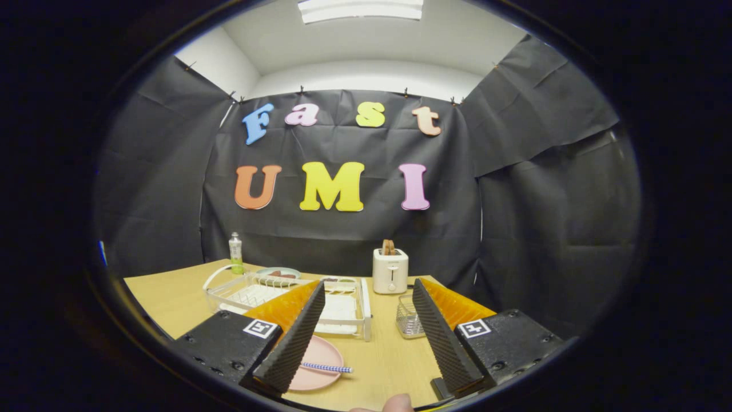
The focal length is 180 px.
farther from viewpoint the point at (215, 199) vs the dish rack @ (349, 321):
the point at (215, 199)
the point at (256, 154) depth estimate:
950 millimeters
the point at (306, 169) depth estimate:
982 millimeters
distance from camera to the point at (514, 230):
691 millimeters
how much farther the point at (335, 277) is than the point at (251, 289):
284 millimeters
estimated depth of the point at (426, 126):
1082 millimeters
